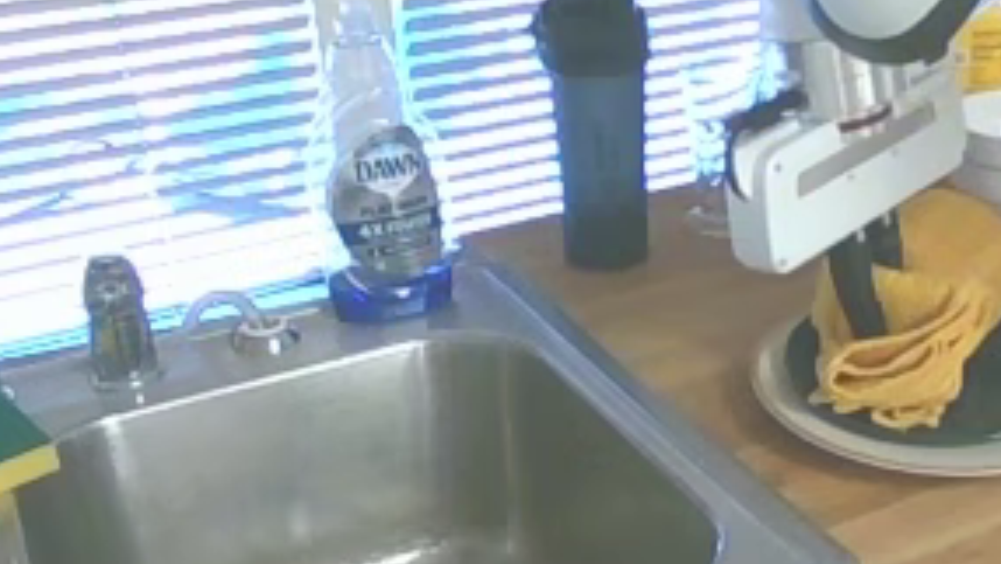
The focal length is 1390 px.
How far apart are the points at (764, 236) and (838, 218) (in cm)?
6.3
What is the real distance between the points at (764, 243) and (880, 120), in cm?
10.8
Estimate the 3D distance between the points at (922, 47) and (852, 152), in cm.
16.3
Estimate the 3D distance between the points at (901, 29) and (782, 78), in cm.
14.8
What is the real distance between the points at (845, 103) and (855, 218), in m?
0.079
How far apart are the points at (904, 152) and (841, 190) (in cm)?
6.5
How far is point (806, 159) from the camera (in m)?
0.812
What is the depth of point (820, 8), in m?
0.692
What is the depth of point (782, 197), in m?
0.801
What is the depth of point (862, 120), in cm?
83.0
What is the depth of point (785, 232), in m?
0.808
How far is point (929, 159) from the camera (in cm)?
89.5
